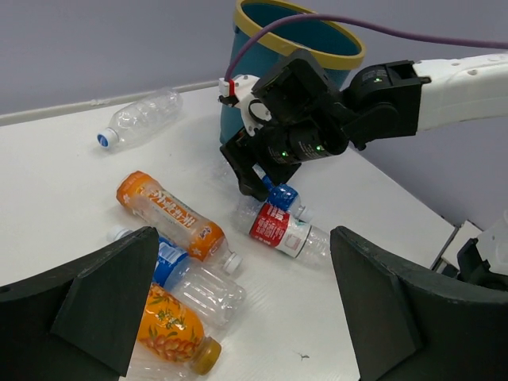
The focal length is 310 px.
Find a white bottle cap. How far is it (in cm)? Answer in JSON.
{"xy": [108, 138], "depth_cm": 56.3}
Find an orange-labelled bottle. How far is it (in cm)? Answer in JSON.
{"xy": [171, 331], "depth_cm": 34.4}
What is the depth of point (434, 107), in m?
0.304
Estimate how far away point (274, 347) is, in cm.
42.5
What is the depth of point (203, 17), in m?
0.746
